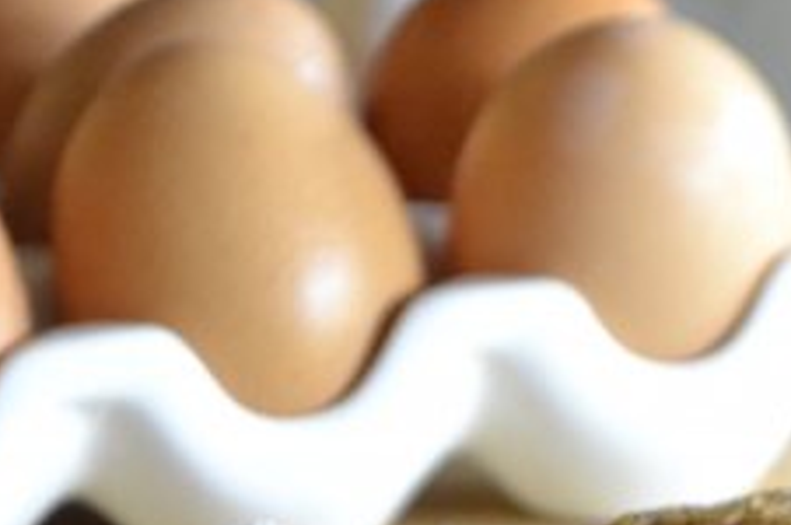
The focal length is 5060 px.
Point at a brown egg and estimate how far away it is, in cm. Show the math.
Pixel: (232, 222)
Opposite edges: (89, 106), (379, 337)
Size in pixels = sqrt((379 - 89)**2 + (337 - 106)**2) = 371 px
Physical size ~ 4.6 cm
Distance = focal length * physical size / size in pixels = 5060 * 4.6 / 371 = 62.7 cm
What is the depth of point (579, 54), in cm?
64.1
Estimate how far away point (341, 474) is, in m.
0.631
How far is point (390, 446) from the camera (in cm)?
63.4
